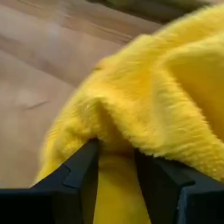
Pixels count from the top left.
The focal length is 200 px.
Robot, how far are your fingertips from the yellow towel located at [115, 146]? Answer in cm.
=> 1.2 cm
